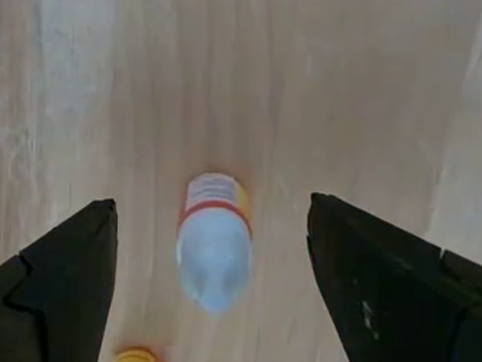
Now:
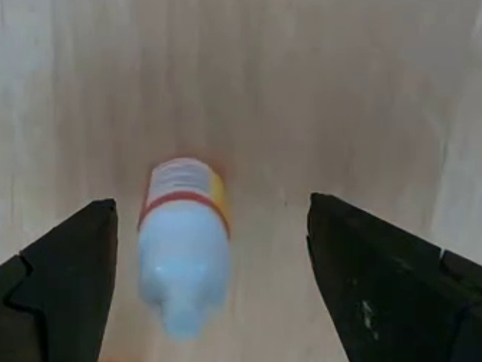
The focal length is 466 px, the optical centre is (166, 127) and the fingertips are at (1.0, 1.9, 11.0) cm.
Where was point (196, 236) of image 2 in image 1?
[224, 234]
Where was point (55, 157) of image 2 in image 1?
[107, 167]
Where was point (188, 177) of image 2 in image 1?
[219, 189]
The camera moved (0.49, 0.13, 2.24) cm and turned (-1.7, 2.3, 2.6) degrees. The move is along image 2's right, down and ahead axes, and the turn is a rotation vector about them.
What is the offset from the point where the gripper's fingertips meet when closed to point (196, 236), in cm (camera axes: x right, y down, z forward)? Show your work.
Match in image 1: (224, 234)
Lens distortion: small
With the camera's turn undone = (224, 234) rotated by (1.7, -2.3, -2.6) degrees = (209, 217)
Parallax in y = 217 - 236 = -19 px
Pixels from centre = 217 - 127 = 90 px
Depth = (focal length * move down - pixels from centre * move ahead) / parallax = (466 * 0.13 - 90 * 2.24) / (-19) = (60.58 - 201.6) / (-19) = -141.02 / (-19) = 7.4 cm
Right of the camera = (x - centre x) * depth / focal length = (196 - 166) * 7.4 / 466 = 0.5 cm
Down from the camera = (y - centre y) * depth / focal length = (236 - 127) * 7.4 / 466 = 1.7 cm
From the fingertips = (right, down, depth) - fingertips = (0.5, 1.7, 7.4) - (1.0, 1.9, 11.0) = (-0.5, -0.2, -3.6) cm
Between the fingers? maybe
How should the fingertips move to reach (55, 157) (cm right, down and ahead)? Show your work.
Match in image 1: (107, 167)
Lens distortion: small
With the camera's turn undone = (107, 167) rotated by (1.7, -2.3, -2.6) degrees = (90, 156)
Parallax in x = 90 - 55 = 35 px
Pixels from centre = 90 - 166 = -76 px
Depth = (focal length * move right - pixels from centre * move ahead) / parallax = (466 * 0.49 - (-76) * 2.24) / 35 = (228.34 - (-170.24)) / 35 = 398.58 / 35 = 11.4 cm
Right of the camera = (x - centre x) * depth / focal length = (55 - 166) * 11.4 / 466 = -2.7 cm
Down from the camera = (y - centre y) * depth / focal length = (157 - 127) * 11.4 / 466 = 0.7 cm
From the fingertips = (right, down, depth) - fingertips = (-2.7, 0.7, 11.4) - (1.0, 1.9, 11.0) = (-3.7, -1.2, 0.4) cm
Between the fingers? maybe
